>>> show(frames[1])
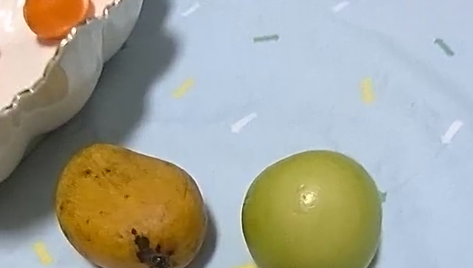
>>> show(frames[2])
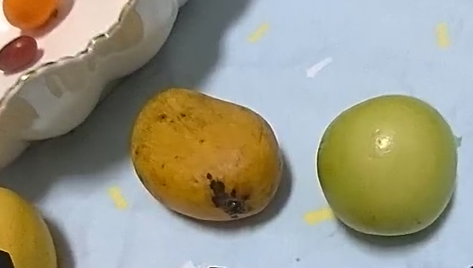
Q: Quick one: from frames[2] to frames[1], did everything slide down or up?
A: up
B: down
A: B
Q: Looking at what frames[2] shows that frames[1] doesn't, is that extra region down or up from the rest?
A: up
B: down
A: B
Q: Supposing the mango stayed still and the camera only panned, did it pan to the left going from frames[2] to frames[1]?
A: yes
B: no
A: B
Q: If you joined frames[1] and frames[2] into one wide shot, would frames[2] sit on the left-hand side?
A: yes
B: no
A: A
